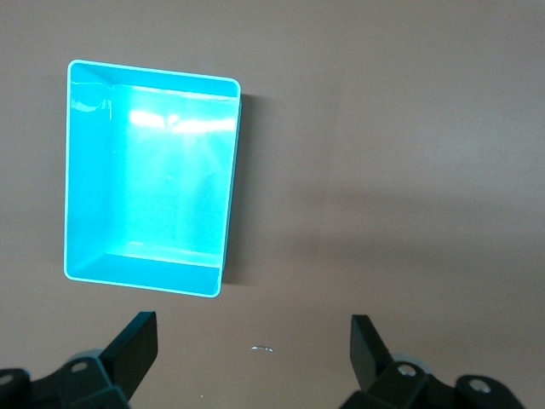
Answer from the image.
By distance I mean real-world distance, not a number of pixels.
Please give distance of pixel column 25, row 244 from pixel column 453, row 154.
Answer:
Pixel column 453, row 154 lies at a distance from pixel column 25, row 244 of about 77.8 centimetres.
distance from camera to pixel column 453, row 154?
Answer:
Pixel column 453, row 154 appears at a camera distance of 56.2 centimetres.
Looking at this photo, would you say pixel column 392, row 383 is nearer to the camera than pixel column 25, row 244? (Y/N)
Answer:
Y.
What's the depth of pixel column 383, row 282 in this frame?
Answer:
The distance between the camera and pixel column 383, row 282 comes out to 60.2 centimetres.
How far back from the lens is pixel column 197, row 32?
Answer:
Looking through the camera, pixel column 197, row 32 is about 53.3 centimetres away.
